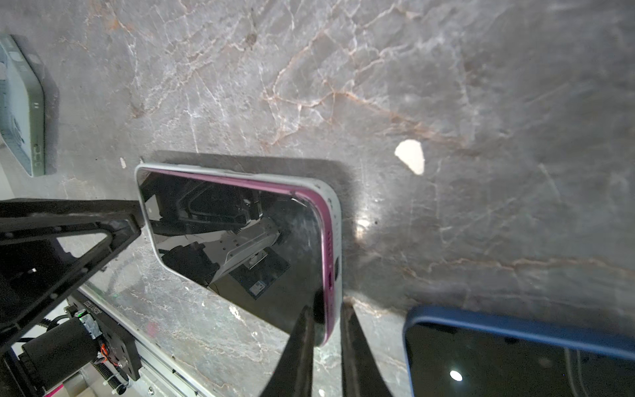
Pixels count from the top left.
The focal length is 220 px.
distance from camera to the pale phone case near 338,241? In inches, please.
3.8 inches.

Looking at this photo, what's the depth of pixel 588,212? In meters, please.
0.063 meters.

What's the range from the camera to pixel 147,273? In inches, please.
8.6 inches.

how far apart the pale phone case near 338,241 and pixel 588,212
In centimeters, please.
7.8 centimeters.

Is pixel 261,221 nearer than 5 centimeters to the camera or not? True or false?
False.

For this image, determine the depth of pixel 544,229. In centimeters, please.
6.8 centimeters.

